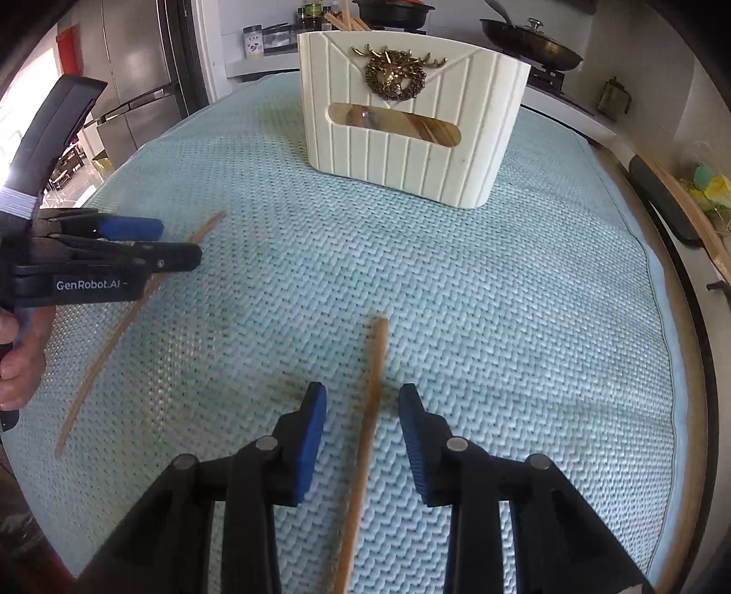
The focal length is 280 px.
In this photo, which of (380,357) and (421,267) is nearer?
(380,357)

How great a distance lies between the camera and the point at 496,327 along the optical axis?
0.14m

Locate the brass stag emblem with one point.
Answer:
[394,72]

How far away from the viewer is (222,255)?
0.548 feet

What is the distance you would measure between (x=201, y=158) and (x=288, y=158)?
0.390 feet

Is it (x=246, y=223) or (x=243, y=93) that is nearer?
(x=246, y=223)

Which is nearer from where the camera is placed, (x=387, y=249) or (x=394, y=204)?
(x=387, y=249)

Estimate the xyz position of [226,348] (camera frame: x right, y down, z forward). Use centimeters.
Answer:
(-7.0, 1.7, 13.4)

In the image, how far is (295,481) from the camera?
0.07 m

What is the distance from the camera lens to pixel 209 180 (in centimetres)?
21.9

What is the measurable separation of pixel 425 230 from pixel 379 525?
173 mm

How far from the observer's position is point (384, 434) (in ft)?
0.38

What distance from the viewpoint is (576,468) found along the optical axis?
101 millimetres

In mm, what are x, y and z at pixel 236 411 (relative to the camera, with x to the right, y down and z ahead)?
(-59, 45, 118)

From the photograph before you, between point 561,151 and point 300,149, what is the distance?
39.0 centimetres

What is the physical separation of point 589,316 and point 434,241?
0.411 feet

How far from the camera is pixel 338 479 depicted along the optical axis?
10.6 centimetres

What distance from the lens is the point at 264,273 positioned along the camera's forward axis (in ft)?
0.52
